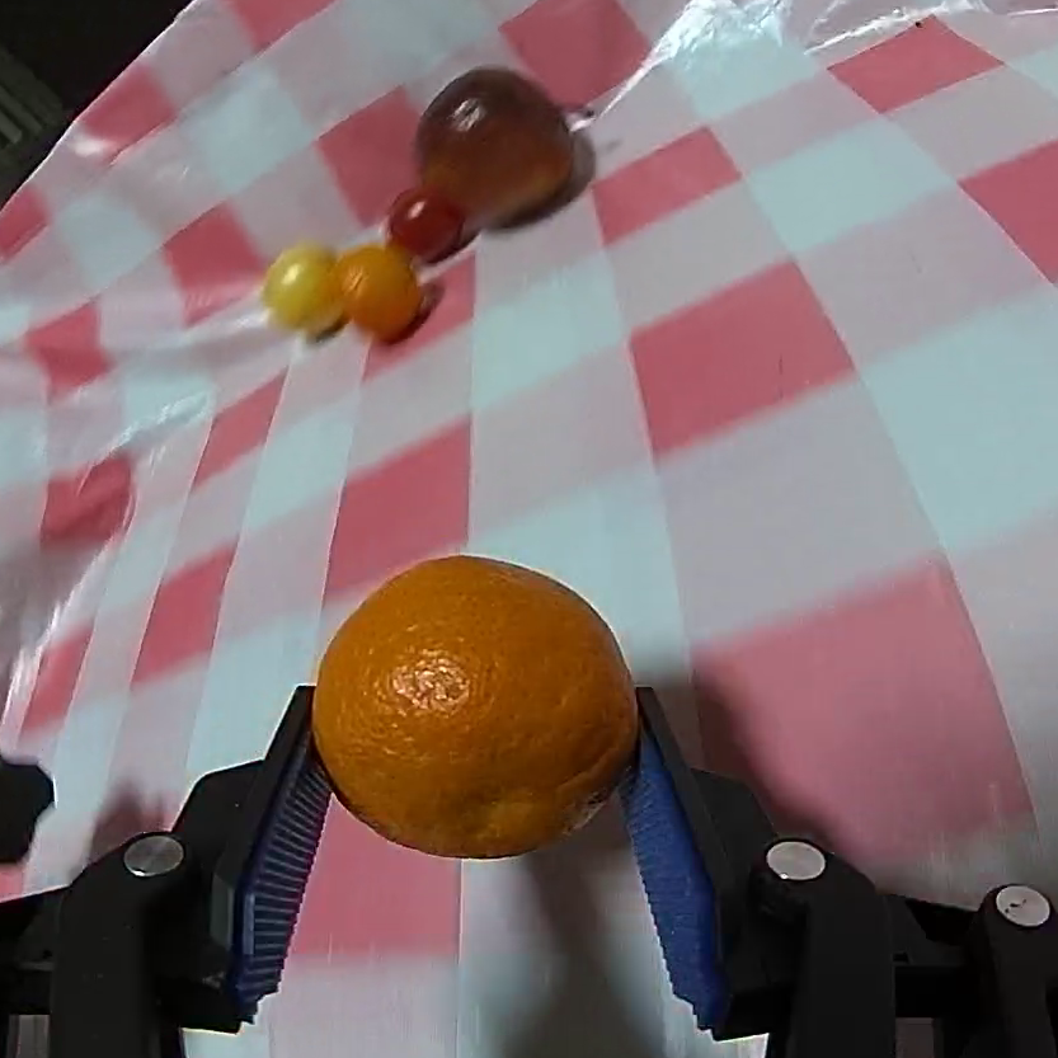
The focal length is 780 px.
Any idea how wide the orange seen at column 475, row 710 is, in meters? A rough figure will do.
around 0.05 meters
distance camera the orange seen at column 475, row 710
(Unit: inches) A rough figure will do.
around 4 inches
